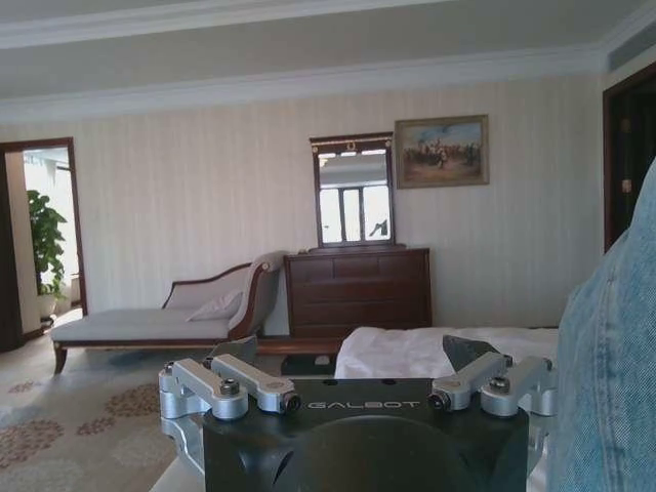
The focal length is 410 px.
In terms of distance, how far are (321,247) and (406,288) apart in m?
0.868

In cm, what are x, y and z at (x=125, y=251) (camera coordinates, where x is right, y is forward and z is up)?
(-189.4, 375.8, 0.7)

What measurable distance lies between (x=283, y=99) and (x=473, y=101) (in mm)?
1639

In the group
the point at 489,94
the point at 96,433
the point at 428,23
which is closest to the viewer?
the point at 96,433

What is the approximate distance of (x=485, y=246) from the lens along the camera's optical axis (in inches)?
138.29

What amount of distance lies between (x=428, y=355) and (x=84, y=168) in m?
3.684

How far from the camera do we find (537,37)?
3086 mm

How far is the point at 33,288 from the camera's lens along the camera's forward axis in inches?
164.83

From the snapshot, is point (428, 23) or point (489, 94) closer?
point (428, 23)

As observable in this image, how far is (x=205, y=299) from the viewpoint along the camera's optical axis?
3.558m

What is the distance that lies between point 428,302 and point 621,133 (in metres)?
2.076

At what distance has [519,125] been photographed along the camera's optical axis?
11.190ft

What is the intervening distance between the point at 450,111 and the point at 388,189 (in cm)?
84.4

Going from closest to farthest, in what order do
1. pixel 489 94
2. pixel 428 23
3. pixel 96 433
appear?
pixel 96 433
pixel 428 23
pixel 489 94

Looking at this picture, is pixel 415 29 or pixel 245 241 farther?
pixel 245 241

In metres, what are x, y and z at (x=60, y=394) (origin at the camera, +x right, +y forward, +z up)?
(-1.816, 2.723, -0.963)

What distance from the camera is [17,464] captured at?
6.292 ft

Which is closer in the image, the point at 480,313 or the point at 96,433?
the point at 96,433

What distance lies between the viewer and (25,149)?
12.298ft

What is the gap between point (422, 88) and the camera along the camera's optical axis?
11.336ft

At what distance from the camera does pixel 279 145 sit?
3594mm

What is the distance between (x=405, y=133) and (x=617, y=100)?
169.0cm

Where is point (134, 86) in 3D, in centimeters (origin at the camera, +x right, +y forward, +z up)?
(-171.3, 354.7, 146.8)
